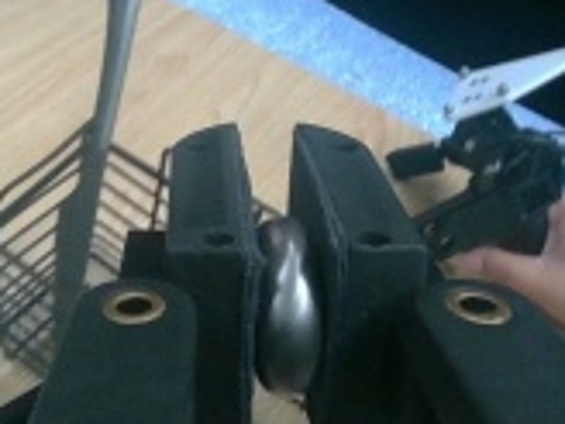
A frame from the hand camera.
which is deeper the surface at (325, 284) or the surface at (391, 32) the surface at (391, 32)
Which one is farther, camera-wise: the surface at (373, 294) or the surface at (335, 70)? the surface at (335, 70)
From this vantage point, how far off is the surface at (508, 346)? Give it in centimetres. roughly 7.1 cm
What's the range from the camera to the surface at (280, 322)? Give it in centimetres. roughly 8.6 cm
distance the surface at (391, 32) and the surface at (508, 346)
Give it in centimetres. roughly 155.4 cm
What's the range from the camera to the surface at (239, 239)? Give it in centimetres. roughly 8.2 cm
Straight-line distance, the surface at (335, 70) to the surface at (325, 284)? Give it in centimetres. roughly 152.5 cm
